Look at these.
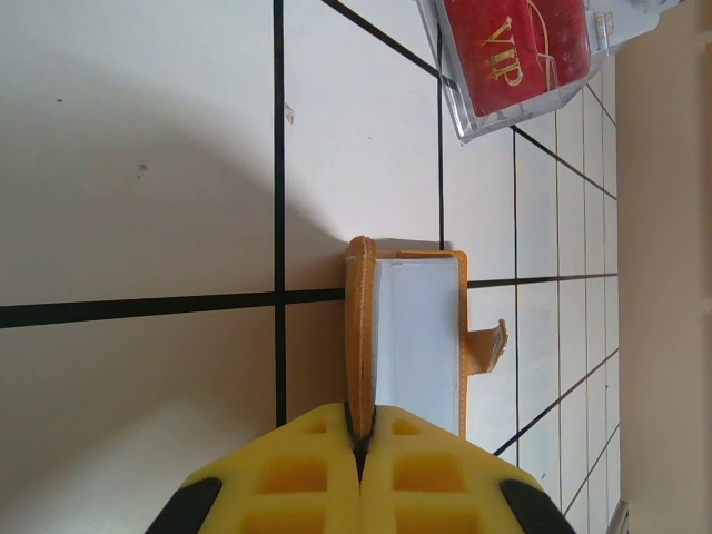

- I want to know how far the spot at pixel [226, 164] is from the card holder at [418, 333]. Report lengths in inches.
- They're about 3.8 inches apart.
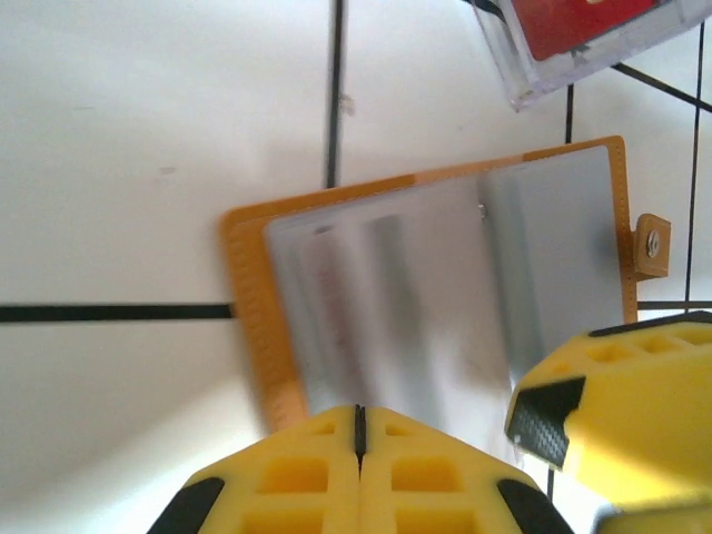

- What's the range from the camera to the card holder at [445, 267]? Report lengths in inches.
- 5.4 inches.
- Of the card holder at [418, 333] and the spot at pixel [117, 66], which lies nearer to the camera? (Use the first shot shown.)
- It's the spot at pixel [117, 66].
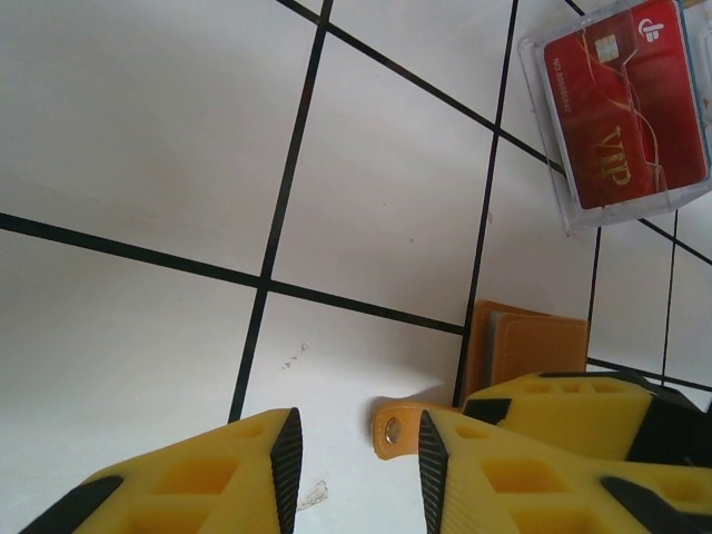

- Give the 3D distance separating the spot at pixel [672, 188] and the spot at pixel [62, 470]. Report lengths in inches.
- Straight line: 10.8 inches.
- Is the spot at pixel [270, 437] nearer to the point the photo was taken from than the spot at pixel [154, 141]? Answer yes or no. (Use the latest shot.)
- yes
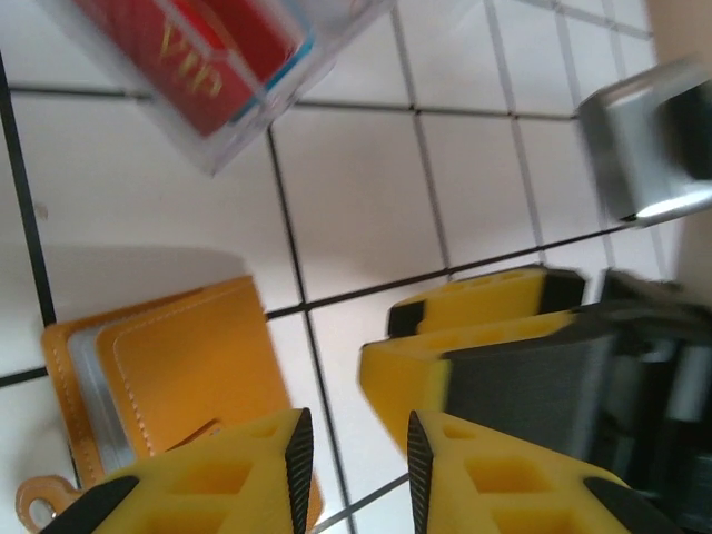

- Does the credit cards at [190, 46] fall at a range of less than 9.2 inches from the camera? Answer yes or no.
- yes
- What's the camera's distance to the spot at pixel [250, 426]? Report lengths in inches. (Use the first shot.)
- It's roughly 4.8 inches from the lens.
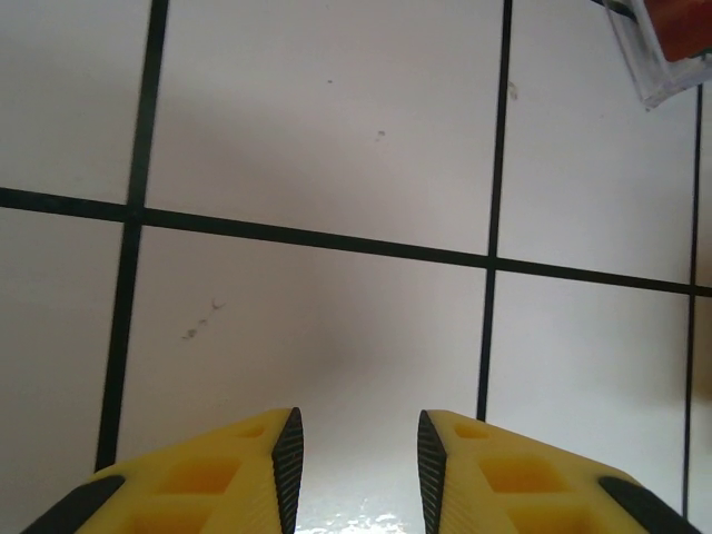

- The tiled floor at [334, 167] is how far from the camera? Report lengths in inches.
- It's 4.6 inches away.
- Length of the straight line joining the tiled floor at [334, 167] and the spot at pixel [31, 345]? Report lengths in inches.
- Around 3.1 inches, point to point.
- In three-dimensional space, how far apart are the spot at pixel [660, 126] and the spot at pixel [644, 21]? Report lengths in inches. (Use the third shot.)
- About 1.9 inches.
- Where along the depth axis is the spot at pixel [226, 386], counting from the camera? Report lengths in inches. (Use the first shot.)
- About 4.6 inches.
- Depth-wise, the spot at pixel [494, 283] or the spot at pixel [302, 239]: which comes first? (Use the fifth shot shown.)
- The nearer one is the spot at pixel [302, 239].
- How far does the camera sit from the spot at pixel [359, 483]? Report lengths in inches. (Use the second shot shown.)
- The depth is 2.5 inches.
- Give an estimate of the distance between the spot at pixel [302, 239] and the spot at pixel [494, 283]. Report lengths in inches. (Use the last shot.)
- Just about 2.5 inches.
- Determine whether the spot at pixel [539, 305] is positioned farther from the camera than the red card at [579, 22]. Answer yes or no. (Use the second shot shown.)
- yes
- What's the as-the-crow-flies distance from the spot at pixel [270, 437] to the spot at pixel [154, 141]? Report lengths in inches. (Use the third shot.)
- I'd say 3.9 inches.
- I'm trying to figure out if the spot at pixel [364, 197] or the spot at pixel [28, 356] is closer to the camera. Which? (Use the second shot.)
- The spot at pixel [28, 356] is nearer the lens.
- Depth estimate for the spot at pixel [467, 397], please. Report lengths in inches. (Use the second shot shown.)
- The camera is 5.5 inches from the spot at pixel [467, 397].
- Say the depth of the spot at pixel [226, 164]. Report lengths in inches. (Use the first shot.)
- The depth is 4.6 inches.
